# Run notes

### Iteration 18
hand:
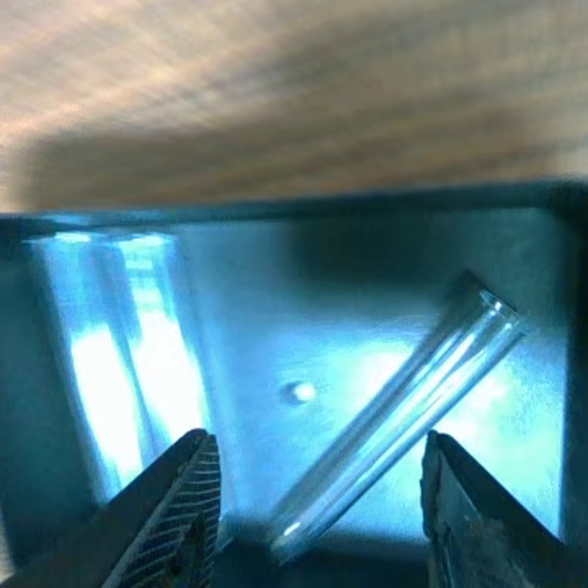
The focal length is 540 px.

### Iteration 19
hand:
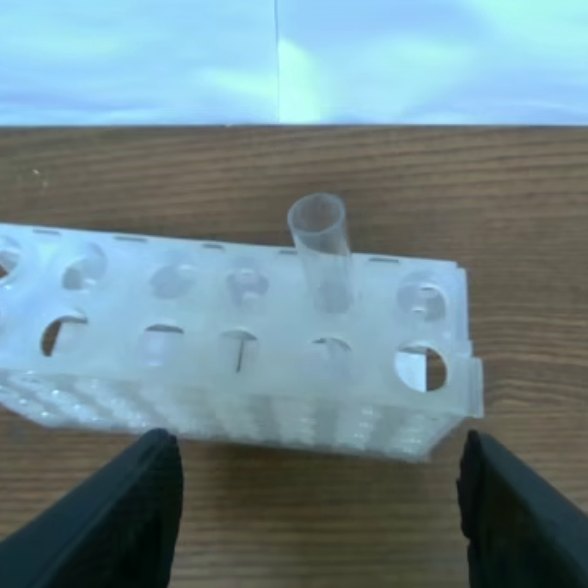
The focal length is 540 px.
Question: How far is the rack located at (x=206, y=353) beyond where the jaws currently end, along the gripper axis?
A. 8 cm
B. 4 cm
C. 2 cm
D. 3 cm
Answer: A.

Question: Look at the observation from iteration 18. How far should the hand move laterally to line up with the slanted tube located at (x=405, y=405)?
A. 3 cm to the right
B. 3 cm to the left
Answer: A.

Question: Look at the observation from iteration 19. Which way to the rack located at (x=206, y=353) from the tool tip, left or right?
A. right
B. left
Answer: B.

